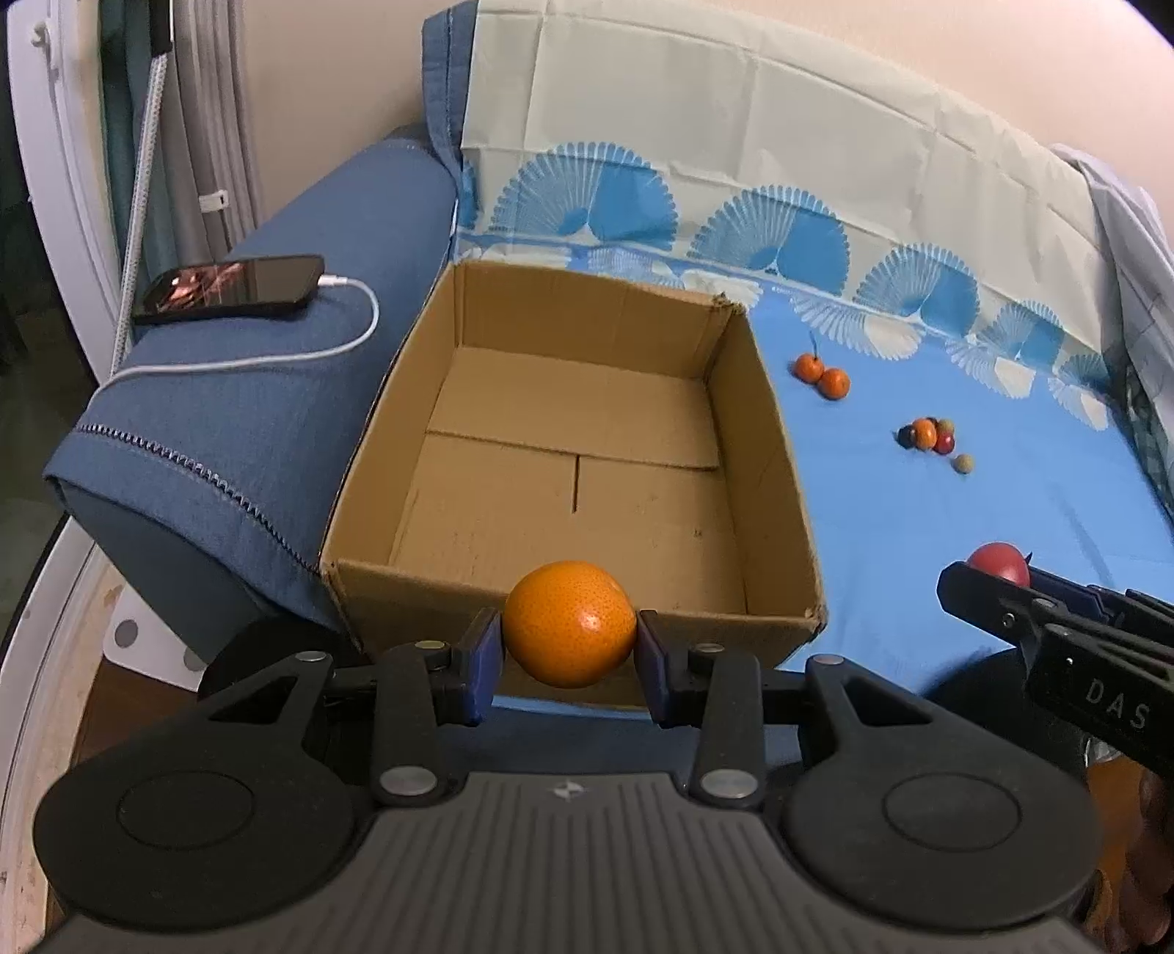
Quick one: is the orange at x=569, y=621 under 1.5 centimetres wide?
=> no
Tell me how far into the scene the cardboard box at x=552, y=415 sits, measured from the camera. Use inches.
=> 19.7 inches from the camera.
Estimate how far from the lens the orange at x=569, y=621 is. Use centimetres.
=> Its depth is about 13.2 centimetres.
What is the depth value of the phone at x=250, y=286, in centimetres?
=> The camera is 34.6 centimetres from the phone at x=250, y=286.
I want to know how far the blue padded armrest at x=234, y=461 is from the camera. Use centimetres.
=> Around 28.2 centimetres.
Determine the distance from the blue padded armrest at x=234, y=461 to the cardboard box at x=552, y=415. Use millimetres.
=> Close to 290 millimetres.
